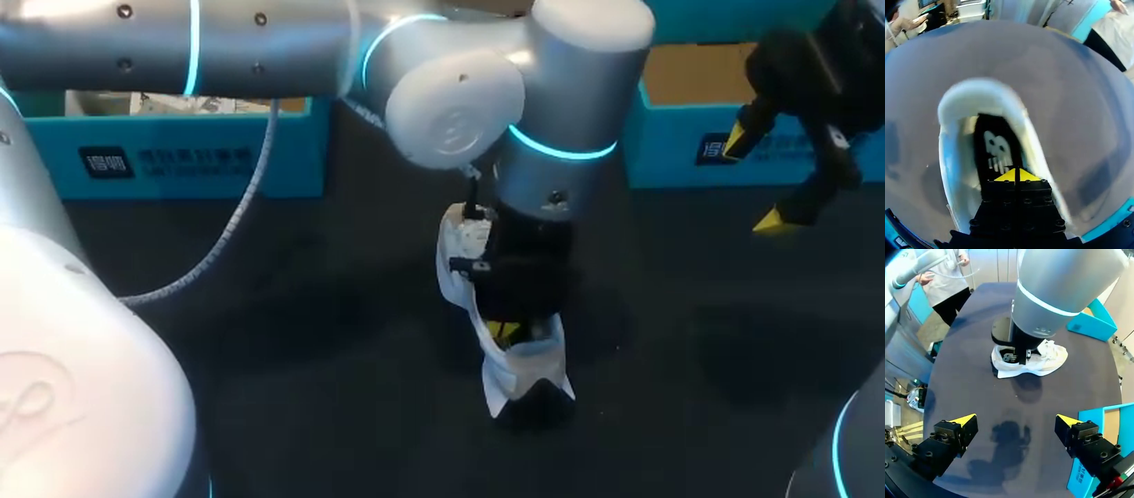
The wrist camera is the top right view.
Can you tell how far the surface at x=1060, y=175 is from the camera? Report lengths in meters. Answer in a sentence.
From where the picture was taken, the surface at x=1060, y=175 is about 0.163 m away.
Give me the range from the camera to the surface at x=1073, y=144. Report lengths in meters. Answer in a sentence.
The camera sees the surface at x=1073, y=144 at a depth of 0.176 m.
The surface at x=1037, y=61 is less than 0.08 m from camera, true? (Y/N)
N
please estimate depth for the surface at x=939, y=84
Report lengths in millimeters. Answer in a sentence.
The camera is separated from the surface at x=939, y=84 by 167 mm.
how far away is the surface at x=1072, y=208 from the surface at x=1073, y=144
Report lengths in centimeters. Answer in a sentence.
In the real scene, the surface at x=1073, y=144 and the surface at x=1072, y=208 are separated by 14.4 cm, point to point.
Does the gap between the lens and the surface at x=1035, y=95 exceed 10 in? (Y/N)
N
